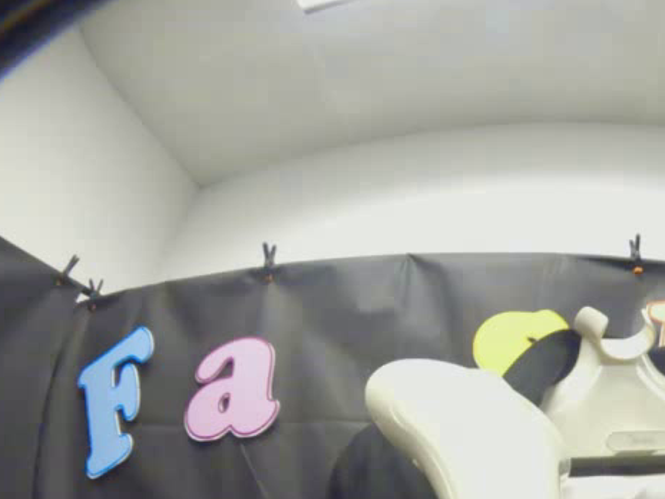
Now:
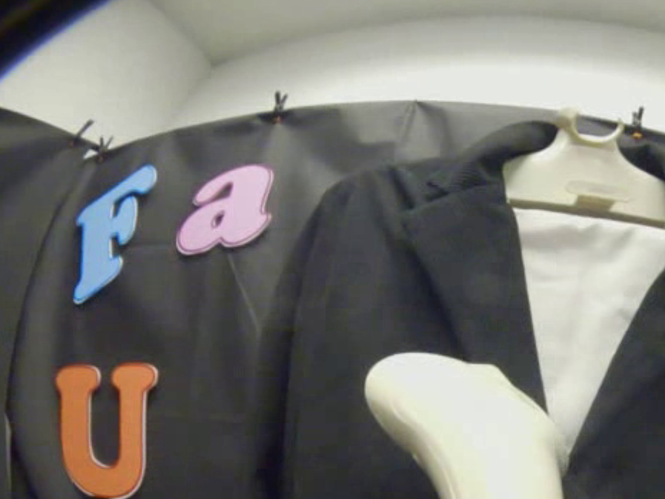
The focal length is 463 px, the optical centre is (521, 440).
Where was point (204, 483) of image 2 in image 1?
out of view
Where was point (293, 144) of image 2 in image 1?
[289, 310]
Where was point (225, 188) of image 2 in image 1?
[227, 364]
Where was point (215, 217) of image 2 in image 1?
[221, 399]
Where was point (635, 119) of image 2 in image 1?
[633, 250]
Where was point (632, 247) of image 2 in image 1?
out of view
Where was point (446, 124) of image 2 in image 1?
[445, 282]
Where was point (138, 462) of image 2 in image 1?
out of view
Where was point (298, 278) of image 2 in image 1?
out of view
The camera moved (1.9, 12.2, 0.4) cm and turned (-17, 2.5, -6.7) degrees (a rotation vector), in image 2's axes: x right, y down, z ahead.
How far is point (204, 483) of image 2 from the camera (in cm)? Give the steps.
Same point in image 1: out of view, so can't triangulate
Depth by eye ≈ 64.8 cm
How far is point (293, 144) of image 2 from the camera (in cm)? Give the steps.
Same point in image 1: (289, 310)
Lens distortion: too large to triangulate
Depth by eye ≈ 62.7 cm
